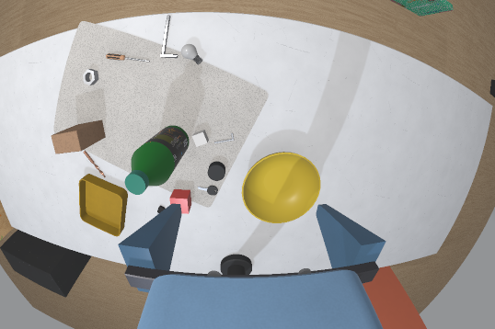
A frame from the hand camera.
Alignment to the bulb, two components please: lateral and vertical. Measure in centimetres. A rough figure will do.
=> 9 centimeters left, 13 centimeters up
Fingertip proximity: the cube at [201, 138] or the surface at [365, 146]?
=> the cube at [201, 138]
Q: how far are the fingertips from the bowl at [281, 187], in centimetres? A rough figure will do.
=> 36 centimeters
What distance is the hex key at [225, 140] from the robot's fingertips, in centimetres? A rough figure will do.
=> 31 centimeters
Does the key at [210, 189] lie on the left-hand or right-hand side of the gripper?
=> left
